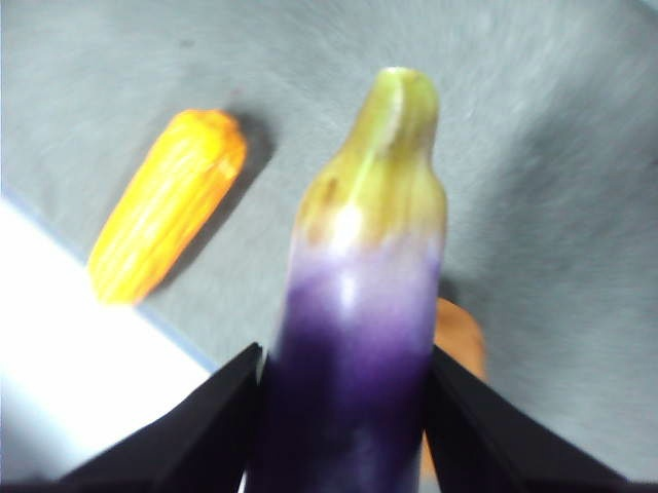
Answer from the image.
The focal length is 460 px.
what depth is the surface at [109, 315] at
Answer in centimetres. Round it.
roughly 30 centimetres
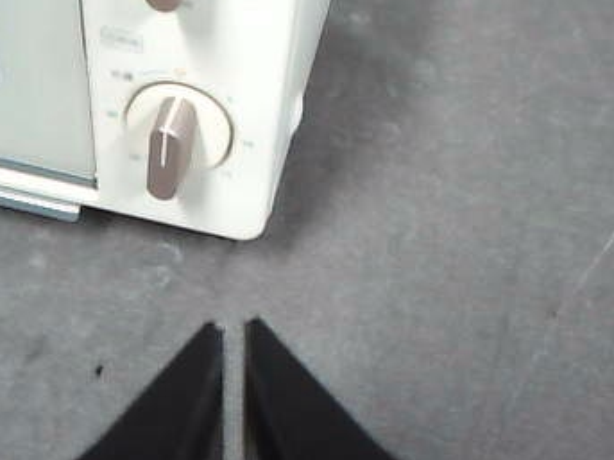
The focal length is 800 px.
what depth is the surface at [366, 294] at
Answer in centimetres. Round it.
roughly 33 centimetres
